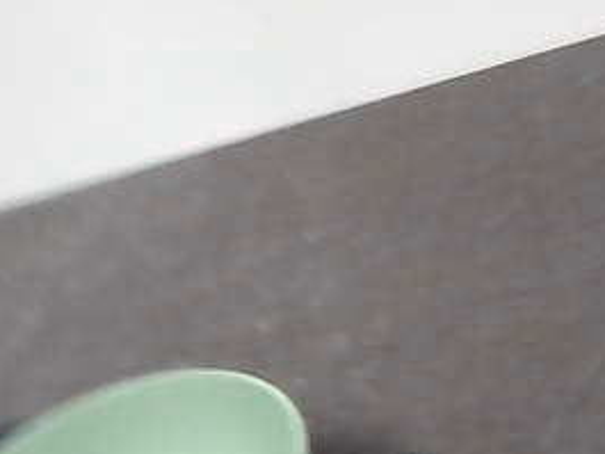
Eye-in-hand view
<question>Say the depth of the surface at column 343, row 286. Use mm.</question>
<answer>502</answer>
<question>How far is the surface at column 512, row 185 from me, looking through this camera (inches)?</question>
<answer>21.2</answer>
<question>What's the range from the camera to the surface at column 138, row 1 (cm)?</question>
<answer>71.6</answer>
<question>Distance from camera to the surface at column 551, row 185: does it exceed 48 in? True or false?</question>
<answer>False.</answer>
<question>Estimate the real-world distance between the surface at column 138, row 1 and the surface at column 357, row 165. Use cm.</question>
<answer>20.0</answer>
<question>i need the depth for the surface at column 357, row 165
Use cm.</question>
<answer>63.9</answer>
